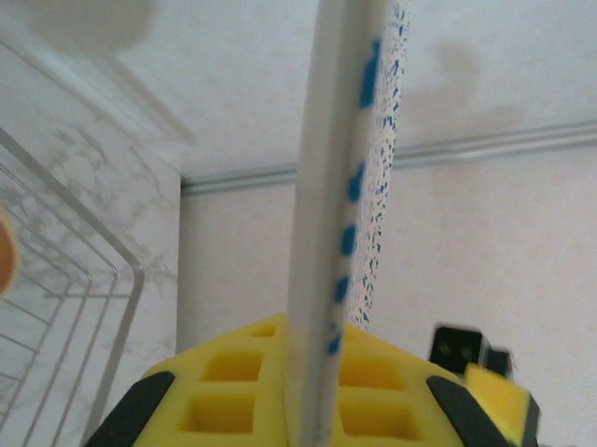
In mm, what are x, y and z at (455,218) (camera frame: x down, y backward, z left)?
(-7, -705, -307)

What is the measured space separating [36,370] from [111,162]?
0.308m

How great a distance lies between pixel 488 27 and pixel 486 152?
340mm

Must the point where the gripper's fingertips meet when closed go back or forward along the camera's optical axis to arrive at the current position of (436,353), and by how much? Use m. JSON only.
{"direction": "forward", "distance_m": 0.211}

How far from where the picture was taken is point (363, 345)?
0.243 ft

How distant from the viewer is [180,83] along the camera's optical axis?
49.0 cm

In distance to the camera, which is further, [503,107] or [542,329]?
[542,329]

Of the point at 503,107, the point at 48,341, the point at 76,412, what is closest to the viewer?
the point at 48,341

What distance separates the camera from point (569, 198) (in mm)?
671

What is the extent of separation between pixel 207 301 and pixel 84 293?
0.302 metres

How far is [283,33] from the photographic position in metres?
0.411

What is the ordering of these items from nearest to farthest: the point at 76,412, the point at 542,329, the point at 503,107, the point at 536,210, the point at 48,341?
1. the point at 48,341
2. the point at 76,412
3. the point at 503,107
4. the point at 542,329
5. the point at 536,210

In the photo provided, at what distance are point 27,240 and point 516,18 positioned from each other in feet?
1.975

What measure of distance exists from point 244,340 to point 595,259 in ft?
2.559

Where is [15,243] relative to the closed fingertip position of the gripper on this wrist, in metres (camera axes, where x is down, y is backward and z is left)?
(-0.018, -0.104, 0.156)

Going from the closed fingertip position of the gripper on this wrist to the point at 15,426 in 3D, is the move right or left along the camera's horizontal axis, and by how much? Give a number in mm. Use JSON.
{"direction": "left", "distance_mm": 293}

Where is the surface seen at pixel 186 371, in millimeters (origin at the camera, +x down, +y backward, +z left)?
(27, -65, 20)

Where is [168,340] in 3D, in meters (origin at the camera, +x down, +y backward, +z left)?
(0.220, -0.675, 0.239)

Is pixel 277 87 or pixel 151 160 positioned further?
pixel 151 160

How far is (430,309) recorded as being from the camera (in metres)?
0.675

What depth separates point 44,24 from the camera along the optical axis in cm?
38.5

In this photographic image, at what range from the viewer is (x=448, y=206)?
713mm

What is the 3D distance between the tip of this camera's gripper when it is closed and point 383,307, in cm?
63.2

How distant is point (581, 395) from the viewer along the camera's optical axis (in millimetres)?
597

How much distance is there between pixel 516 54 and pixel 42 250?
63.2 centimetres

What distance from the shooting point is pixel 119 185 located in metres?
0.585
